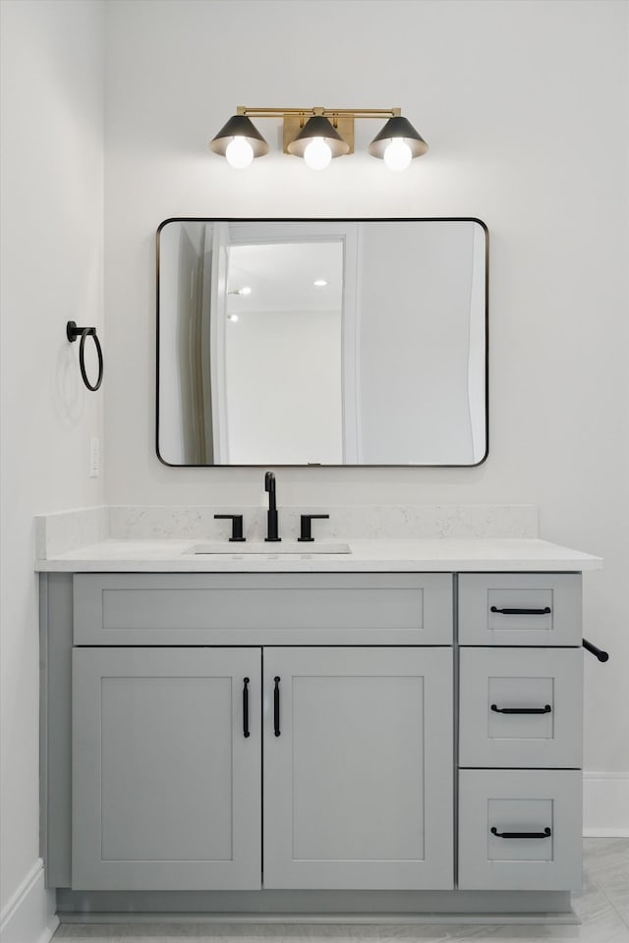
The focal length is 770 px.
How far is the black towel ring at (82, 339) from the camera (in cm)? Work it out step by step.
Opposite edges: (72, 321), (96, 391)
Real size ≈ 20.6 cm
Size in the image = √((96 − 72)² + (391 − 321)²) = 74 px
Distance = focal length × real size / size in the image = 770 × 20.6 / 74 = 214.4 cm
